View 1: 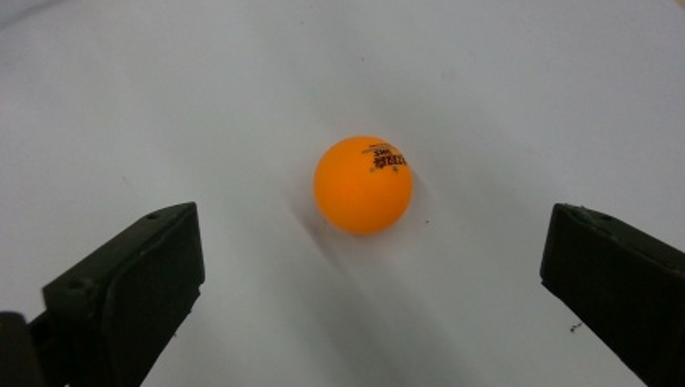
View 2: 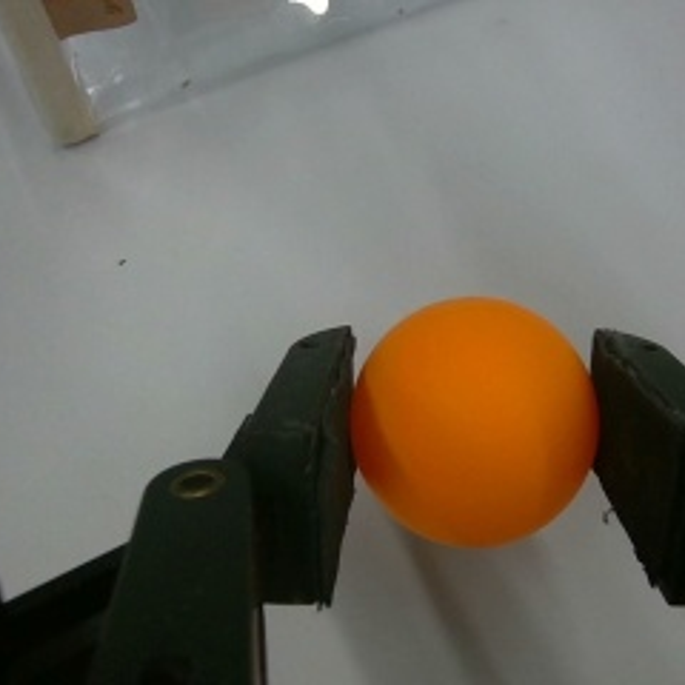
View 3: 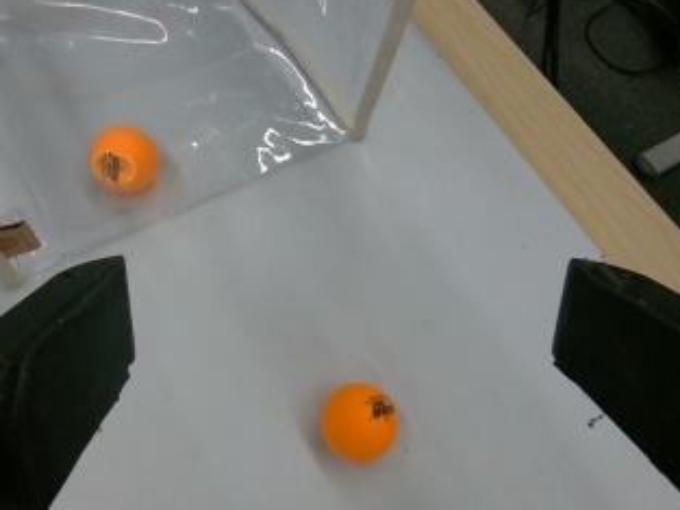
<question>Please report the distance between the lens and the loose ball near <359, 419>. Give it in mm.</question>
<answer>~234 millimetres</answer>
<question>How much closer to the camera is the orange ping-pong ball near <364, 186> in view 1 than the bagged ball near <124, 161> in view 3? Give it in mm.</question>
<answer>150 millimetres</answer>
